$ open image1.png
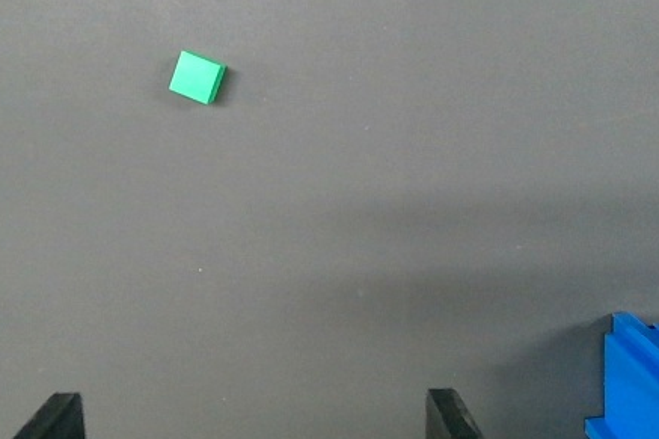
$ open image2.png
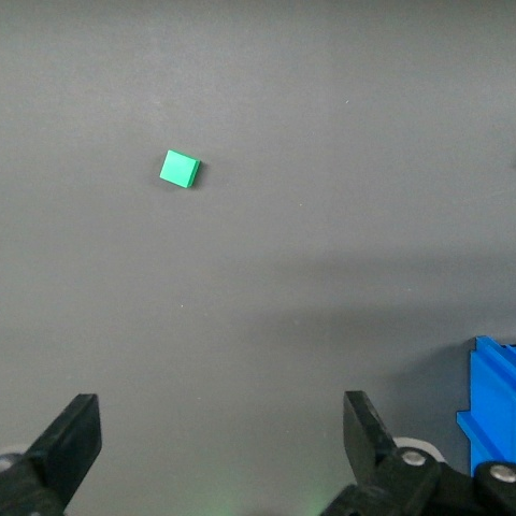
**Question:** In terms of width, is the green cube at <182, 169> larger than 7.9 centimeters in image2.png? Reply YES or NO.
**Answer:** NO.

